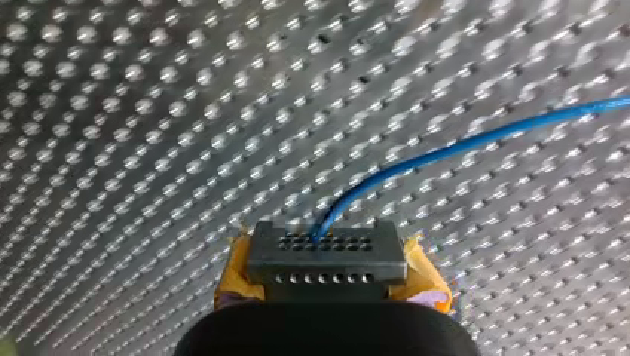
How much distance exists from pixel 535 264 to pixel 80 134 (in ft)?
0.953

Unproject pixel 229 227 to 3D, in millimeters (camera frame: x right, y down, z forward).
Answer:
(-59, 25, 302)

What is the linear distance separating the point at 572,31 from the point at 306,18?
117mm

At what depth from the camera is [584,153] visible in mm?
228

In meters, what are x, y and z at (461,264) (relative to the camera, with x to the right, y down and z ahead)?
(0.093, 0.048, 0.289)

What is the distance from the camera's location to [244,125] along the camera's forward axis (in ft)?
0.818

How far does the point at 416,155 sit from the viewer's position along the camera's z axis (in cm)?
24.4

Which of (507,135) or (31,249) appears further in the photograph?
(31,249)

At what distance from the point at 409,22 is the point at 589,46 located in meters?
0.079

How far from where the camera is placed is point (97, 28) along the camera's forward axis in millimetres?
227

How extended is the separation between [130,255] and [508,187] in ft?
0.879

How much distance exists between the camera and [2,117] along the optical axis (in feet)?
0.897

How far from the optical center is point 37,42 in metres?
0.237

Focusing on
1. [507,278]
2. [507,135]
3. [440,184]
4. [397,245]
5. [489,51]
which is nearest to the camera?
[397,245]

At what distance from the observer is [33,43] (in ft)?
0.782

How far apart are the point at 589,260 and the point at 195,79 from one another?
252 mm

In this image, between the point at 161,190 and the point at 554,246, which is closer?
the point at 554,246

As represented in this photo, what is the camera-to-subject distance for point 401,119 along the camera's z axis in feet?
0.761

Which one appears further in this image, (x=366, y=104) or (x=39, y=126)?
(x=39, y=126)

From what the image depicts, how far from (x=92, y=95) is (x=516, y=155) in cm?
23.4

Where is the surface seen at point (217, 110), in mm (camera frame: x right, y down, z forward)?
(-55, -44, 247)

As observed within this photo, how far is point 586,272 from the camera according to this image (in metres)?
0.277

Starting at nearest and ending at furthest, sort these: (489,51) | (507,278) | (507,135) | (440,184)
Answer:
(489,51) < (507,135) < (440,184) < (507,278)
